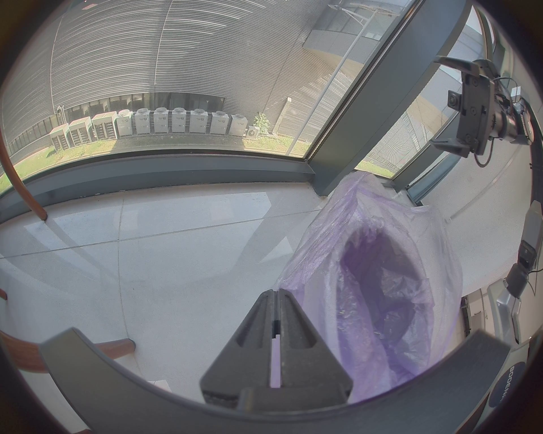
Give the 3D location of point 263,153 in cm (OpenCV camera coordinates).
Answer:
(-2.5, -22.0, 47.9)

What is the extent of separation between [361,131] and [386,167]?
95.1 cm

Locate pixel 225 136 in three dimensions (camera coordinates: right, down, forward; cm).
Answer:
(-13.4, -23.8, 38.8)

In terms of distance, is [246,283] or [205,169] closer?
[246,283]

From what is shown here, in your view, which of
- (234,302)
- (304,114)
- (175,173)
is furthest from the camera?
(304,114)

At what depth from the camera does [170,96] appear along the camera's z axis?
0.825 ft

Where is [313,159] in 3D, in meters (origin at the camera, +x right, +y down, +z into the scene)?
(0.169, -0.226, 0.545)

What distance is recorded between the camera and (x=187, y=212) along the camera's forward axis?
0.29 m

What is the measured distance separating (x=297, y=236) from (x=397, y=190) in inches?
63.42

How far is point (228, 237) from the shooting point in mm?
300

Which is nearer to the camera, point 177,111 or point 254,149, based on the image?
point 177,111

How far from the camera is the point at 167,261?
0.22m

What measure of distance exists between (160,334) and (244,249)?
0.719ft

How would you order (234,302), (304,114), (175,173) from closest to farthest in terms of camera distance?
(234,302) → (175,173) → (304,114)

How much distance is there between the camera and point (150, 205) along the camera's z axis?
0.851 feet

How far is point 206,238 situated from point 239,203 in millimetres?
125

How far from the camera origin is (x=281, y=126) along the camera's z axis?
17.23 inches

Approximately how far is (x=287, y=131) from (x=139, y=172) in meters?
0.45

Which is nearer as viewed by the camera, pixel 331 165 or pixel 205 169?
pixel 205 169

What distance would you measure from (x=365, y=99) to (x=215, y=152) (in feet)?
1.61

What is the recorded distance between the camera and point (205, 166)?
13.83 inches

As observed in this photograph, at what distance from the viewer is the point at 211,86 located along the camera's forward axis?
0.27 meters

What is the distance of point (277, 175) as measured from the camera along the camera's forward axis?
477 mm
